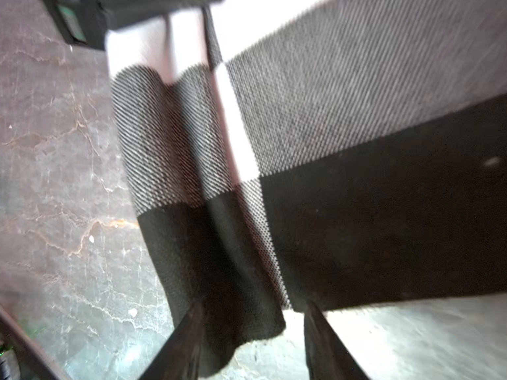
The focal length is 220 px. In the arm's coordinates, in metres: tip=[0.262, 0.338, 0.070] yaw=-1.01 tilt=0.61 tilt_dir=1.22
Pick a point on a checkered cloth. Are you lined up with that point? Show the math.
Checkered cloth: at (177, 168)
Where the gripper would land if lowered vertically: (282, 278)
Offset right in the image ≈ -0.057 m
Offset up in the image ≈ 0.064 m
Image right, in the arm's axes = (cos(yaw), sin(yaw)) = (cos(-1.01), sin(-1.01)) = (0.532, -0.847)
Image up, in the arm's axes = (-sin(yaw), cos(yaw)) = (0.847, 0.532)
Move = offset right · image right + offset up · image up = -0.057 · (0.532, -0.847) + 0.064 · (0.847, 0.532) = (0.024, 0.082) m
New position = tip + move = (0.262, 0.338) + (0.024, 0.082) = (0.286, 0.420) m
Length of the move = √(0.024² + 0.082²) = 0.085 m
Lined up (within 0.02 m)? 0.085 ≥ 0.02, so no
